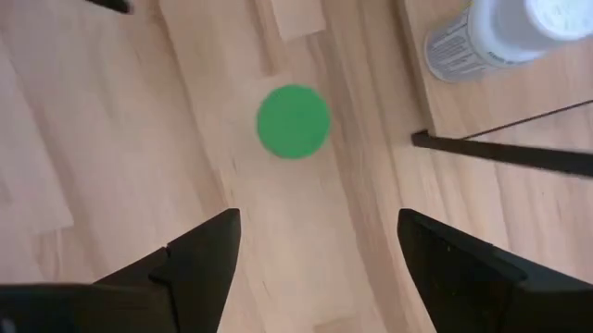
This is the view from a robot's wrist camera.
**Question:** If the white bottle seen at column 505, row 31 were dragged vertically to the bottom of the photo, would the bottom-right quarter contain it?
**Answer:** yes

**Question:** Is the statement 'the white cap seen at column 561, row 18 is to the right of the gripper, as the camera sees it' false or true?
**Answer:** true

